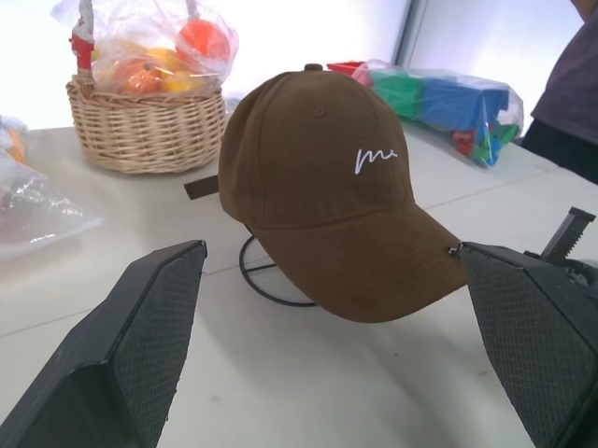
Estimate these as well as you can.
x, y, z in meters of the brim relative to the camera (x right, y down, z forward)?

(0.051, 0.026, 0.239)

